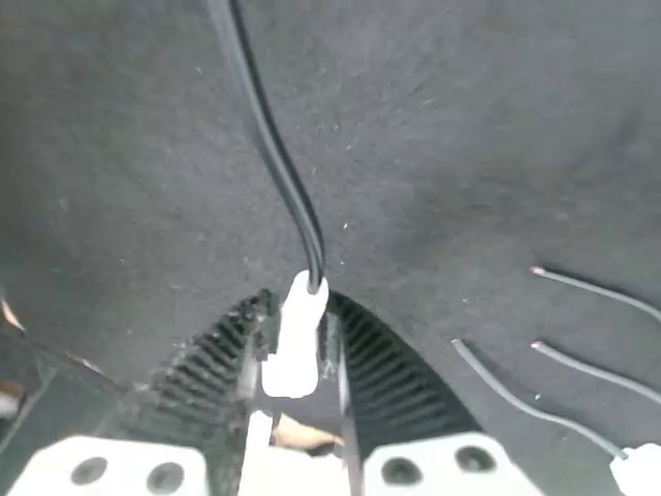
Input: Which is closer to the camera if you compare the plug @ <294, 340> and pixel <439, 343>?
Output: the plug @ <294, 340>
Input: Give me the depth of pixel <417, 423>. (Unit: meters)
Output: 0.086 meters
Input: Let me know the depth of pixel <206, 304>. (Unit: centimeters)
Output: 21.8 centimeters
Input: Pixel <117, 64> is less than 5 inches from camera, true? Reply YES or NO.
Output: NO
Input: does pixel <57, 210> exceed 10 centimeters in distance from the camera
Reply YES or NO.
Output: YES
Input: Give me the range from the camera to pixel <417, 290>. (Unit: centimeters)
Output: 20.4 centimeters
